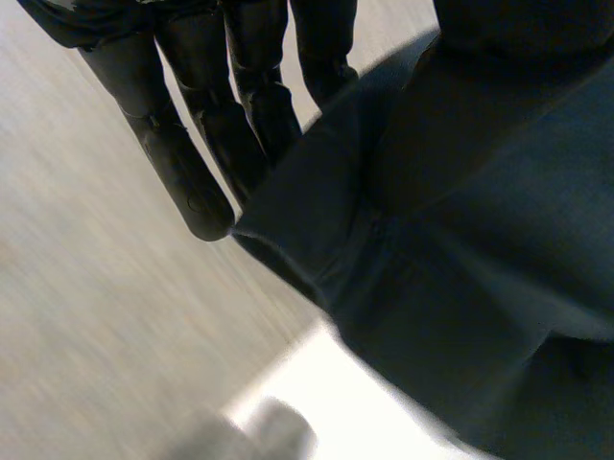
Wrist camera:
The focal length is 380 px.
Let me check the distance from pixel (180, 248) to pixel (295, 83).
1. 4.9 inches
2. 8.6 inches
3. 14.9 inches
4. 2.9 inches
3
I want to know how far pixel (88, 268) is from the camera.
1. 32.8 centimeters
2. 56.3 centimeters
2
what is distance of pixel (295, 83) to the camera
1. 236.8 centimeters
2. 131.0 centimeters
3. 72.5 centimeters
3
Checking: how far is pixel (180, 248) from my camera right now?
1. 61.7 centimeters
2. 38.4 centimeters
1
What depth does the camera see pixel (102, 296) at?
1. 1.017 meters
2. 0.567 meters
2
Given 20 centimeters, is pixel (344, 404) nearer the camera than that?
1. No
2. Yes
1
